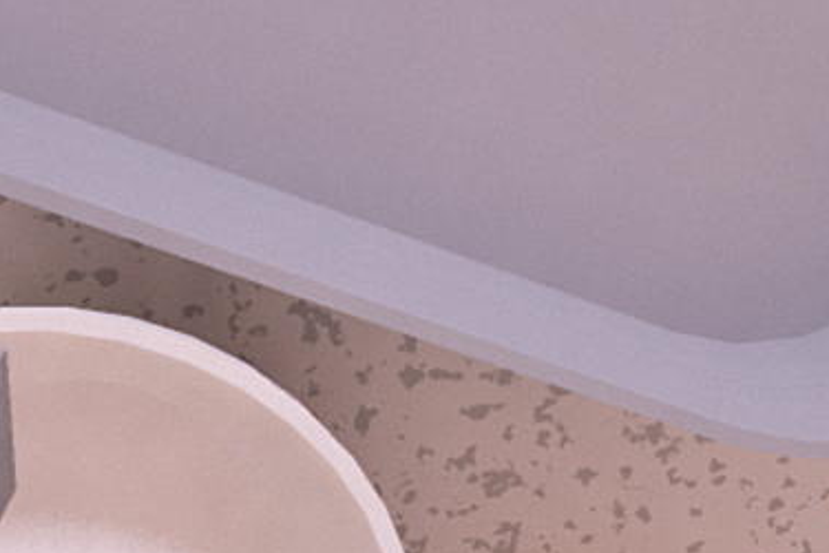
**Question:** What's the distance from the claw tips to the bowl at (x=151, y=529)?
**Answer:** 10 cm

